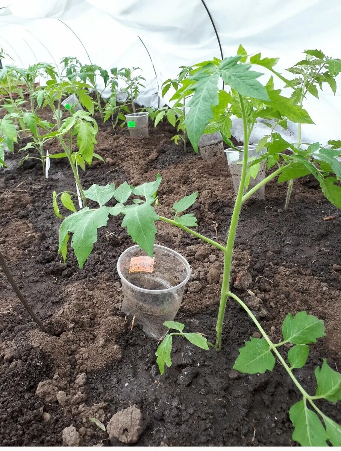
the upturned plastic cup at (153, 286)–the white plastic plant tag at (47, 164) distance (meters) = 0.728
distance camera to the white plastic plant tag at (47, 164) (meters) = 1.229
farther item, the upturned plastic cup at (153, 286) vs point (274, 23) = point (274, 23)
